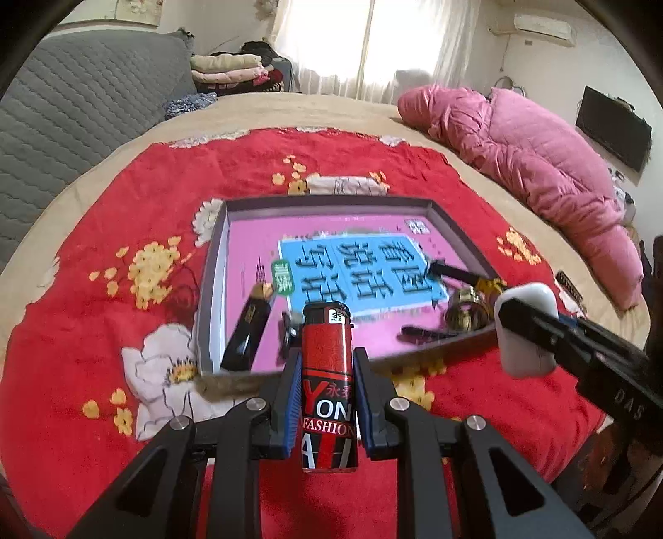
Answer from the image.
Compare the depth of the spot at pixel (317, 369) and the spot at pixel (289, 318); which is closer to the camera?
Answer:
the spot at pixel (317, 369)
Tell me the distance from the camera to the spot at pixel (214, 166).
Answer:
approx. 40.4 cm
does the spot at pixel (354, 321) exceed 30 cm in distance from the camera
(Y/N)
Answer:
N
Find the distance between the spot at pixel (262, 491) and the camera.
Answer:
approx. 12.4 cm
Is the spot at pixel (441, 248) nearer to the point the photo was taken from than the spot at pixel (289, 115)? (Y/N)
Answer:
Y
